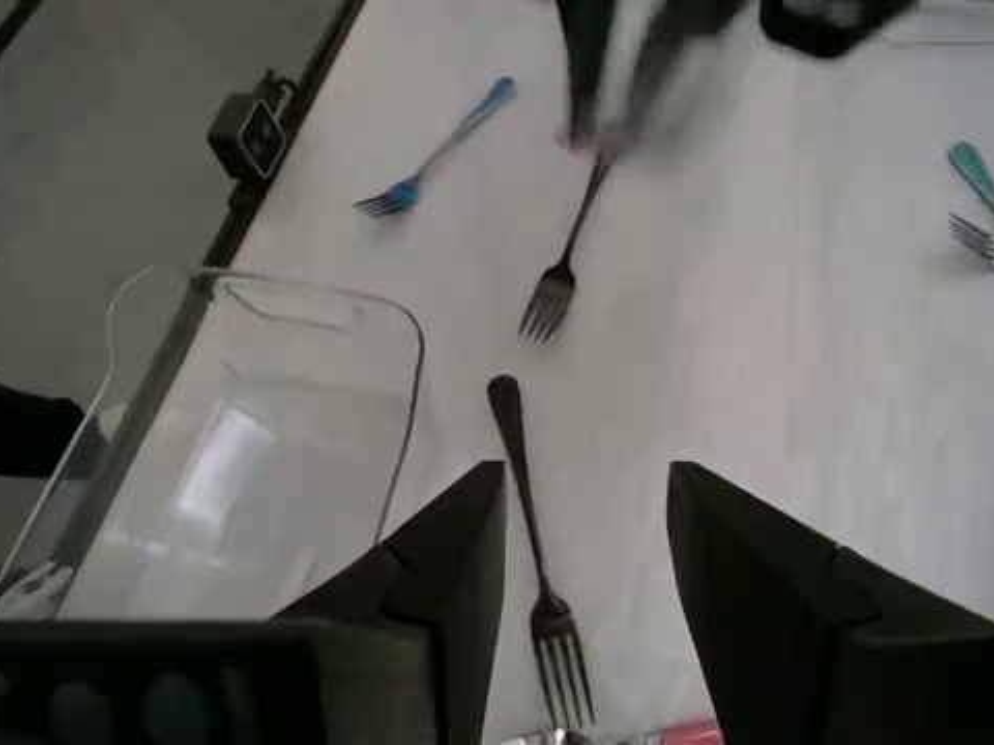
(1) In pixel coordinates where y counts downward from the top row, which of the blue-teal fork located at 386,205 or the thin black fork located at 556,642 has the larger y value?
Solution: the thin black fork
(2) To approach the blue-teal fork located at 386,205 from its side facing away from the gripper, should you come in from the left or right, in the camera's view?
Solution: left
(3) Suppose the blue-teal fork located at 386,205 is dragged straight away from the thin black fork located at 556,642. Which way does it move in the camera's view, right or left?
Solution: left
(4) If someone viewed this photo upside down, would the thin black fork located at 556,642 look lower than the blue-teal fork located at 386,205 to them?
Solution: no
